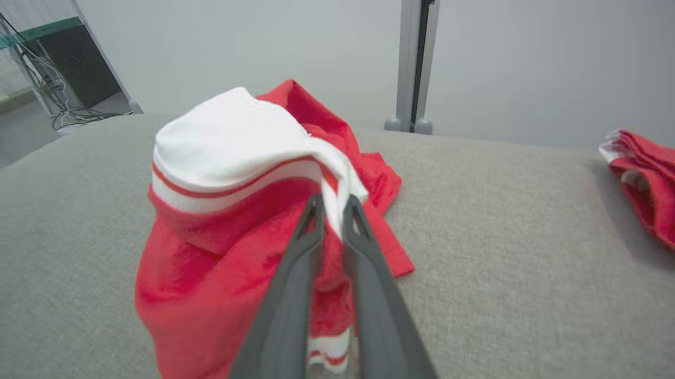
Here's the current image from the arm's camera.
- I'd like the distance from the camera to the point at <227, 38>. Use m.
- I'd say 0.623 m.
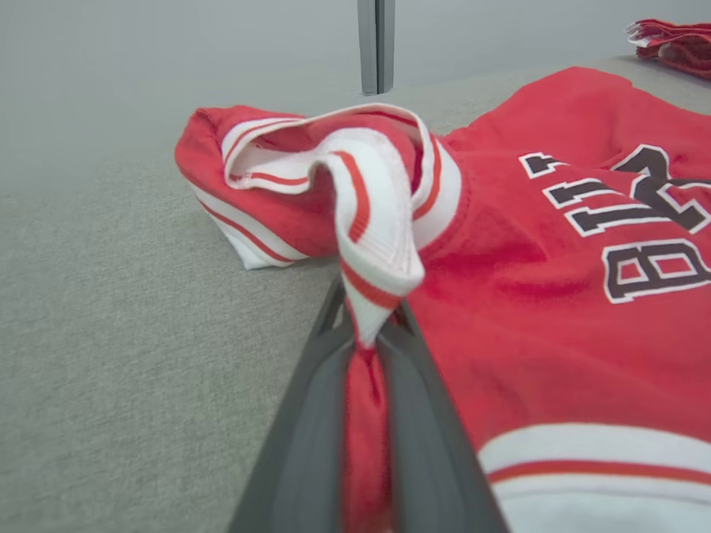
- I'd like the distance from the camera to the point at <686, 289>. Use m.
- I'd say 0.147 m.
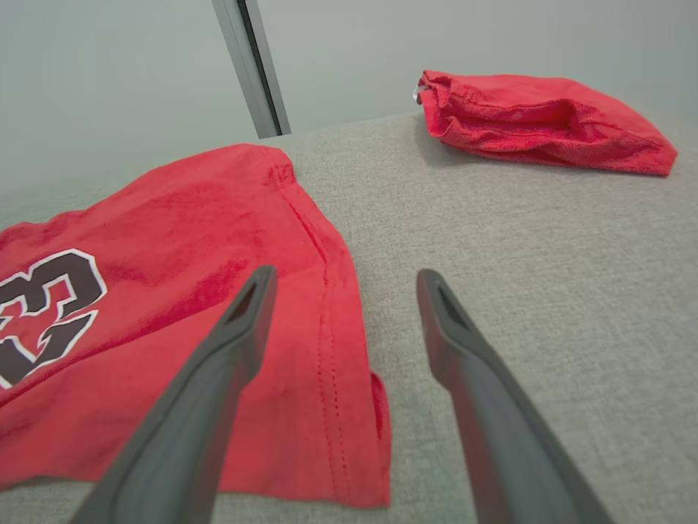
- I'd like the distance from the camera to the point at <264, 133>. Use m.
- I'd say 0.651 m.
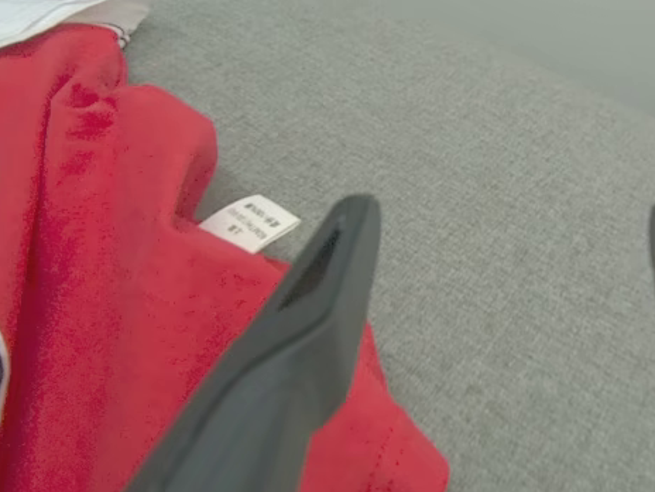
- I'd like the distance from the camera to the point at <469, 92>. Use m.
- I'd say 0.330 m.
